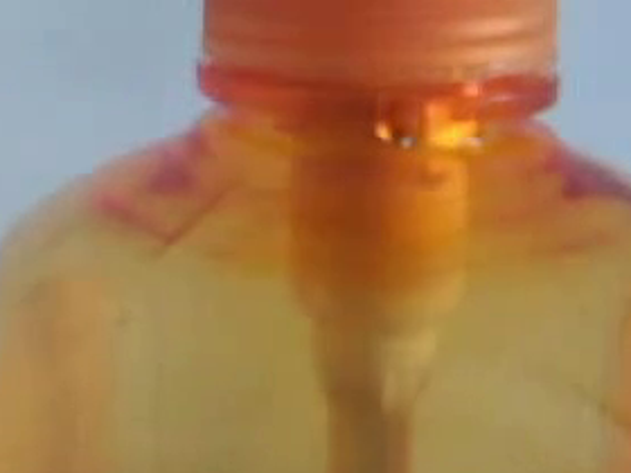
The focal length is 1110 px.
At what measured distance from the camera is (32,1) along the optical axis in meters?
0.500

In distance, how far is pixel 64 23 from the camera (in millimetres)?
503

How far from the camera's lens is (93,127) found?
20.60 inches

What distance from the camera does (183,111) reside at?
1.685 feet

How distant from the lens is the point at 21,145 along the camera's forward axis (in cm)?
53.3

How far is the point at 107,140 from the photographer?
52.5cm

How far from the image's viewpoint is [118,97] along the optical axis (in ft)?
1.690
